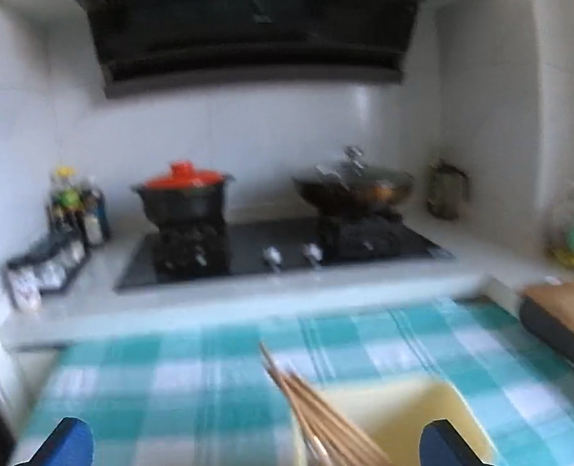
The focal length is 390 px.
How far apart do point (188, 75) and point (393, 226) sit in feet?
2.270

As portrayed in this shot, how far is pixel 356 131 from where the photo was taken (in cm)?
126.1

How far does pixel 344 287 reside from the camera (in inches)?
29.16

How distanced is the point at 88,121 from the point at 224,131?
16.82 inches

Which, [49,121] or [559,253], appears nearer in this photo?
[559,253]

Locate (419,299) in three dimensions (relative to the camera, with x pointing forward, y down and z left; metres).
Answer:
(0.767, 0.128, -0.274)

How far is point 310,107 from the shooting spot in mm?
1216

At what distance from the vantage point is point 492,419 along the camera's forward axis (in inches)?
17.41

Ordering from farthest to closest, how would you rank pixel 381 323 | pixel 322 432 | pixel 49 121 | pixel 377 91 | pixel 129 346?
1. pixel 377 91
2. pixel 49 121
3. pixel 381 323
4. pixel 129 346
5. pixel 322 432

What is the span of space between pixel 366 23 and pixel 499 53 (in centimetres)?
38.5

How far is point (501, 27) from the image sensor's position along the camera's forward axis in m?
0.883

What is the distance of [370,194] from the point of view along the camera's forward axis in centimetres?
89.6

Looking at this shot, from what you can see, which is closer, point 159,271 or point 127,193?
point 159,271

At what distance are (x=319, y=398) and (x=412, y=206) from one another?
113.5cm

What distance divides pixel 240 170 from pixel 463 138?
2.396ft

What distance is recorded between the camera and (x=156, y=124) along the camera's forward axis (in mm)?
1136

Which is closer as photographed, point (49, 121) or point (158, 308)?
point (158, 308)

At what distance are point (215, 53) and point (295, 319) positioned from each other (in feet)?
2.474

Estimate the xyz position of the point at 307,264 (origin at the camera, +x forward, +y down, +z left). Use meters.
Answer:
(0.852, 0.068, -0.046)

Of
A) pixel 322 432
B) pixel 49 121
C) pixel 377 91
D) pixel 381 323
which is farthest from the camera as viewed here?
pixel 377 91

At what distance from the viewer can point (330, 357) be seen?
23.99 inches

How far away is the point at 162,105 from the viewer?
1125mm

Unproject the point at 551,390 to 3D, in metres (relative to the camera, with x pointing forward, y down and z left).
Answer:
(0.482, 0.220, -0.428)
